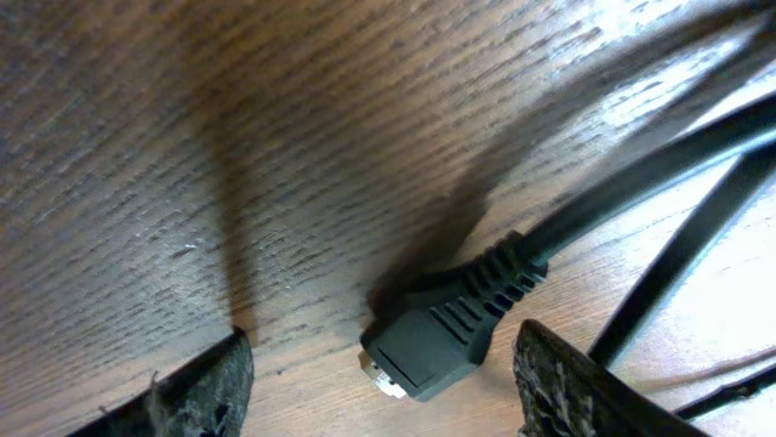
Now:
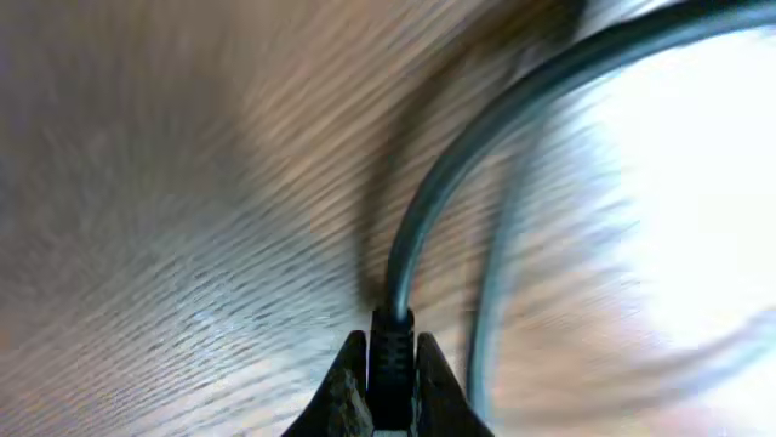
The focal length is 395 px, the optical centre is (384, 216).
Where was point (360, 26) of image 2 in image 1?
out of view
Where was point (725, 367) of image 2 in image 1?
out of view
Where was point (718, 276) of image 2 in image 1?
out of view
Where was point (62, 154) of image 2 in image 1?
out of view
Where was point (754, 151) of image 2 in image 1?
out of view
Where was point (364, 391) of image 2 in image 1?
on the gripper
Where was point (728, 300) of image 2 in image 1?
out of view
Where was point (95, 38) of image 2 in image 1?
out of view
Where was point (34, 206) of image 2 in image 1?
out of view
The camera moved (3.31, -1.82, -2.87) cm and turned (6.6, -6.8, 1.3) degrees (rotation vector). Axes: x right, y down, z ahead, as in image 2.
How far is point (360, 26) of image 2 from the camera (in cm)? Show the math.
In image 1: out of view, so can't triangulate
Depth ~ 6.2 cm
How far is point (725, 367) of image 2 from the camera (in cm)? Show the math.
In image 1: out of view, so can't triangulate
Depth ~ 11.7 cm
